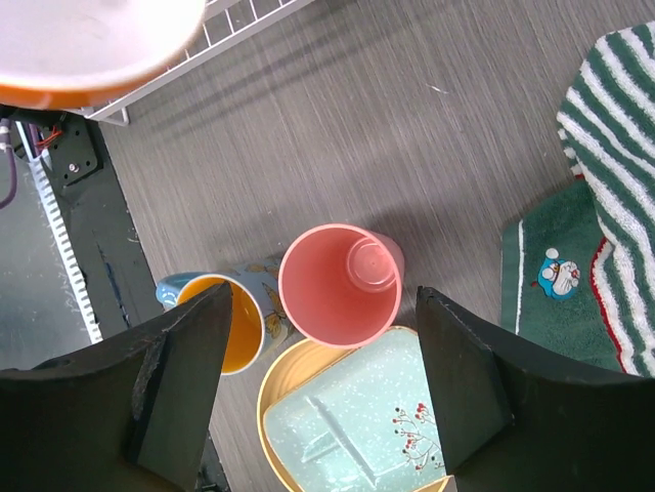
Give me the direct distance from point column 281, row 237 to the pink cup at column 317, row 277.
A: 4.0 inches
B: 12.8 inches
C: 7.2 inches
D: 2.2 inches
A

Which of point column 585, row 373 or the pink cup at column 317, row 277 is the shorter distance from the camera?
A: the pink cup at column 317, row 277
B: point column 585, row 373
B

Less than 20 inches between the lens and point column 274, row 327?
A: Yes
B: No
A

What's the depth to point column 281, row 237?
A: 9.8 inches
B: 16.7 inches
B

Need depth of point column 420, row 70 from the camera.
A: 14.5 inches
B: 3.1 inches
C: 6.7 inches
A

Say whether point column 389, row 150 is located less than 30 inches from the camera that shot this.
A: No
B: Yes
B

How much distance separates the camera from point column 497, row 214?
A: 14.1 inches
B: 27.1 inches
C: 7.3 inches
A

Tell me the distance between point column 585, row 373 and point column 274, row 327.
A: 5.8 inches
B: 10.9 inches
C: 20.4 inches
B

